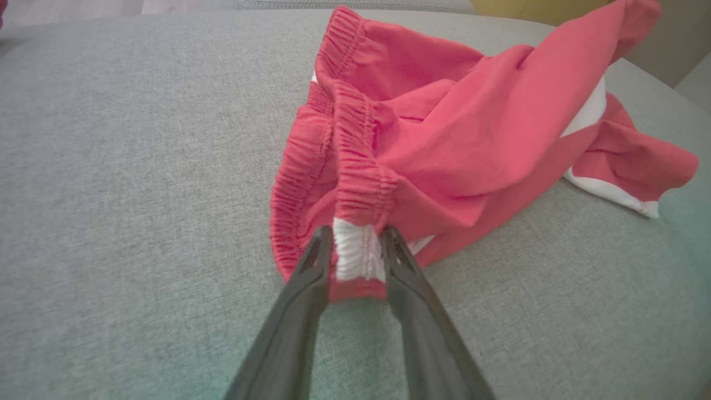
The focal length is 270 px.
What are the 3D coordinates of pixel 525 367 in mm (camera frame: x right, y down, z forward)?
(75, 69, 117)

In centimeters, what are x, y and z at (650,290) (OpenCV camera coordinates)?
(17.6, 4.7, 15.2)

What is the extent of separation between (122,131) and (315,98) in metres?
0.108

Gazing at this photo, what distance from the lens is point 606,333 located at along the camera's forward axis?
133mm

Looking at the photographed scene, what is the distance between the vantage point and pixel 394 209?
10.2 centimetres

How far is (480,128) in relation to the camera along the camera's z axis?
116 mm

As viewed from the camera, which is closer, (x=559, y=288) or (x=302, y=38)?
(x=559, y=288)

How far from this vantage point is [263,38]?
8.88 inches

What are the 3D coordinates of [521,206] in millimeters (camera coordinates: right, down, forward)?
(87, -3, 141)

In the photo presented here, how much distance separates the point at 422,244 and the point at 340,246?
0.136 ft

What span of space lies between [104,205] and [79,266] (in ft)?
0.094

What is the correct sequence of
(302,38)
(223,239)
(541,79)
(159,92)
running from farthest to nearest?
(302,38) → (159,92) → (541,79) → (223,239)

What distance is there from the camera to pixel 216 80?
7.03 inches

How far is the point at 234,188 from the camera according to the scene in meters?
0.132

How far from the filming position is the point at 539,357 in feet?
0.393

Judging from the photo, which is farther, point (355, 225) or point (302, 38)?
point (302, 38)

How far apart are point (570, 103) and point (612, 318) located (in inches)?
4.50

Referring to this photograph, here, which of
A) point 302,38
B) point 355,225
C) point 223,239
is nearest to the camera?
point 355,225

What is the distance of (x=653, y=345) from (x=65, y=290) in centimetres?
27.7

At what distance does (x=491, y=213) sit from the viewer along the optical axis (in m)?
0.133

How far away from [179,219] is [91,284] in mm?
39

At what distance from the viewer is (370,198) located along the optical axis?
0.095 metres

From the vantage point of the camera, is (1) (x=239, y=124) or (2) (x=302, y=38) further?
(2) (x=302, y=38)
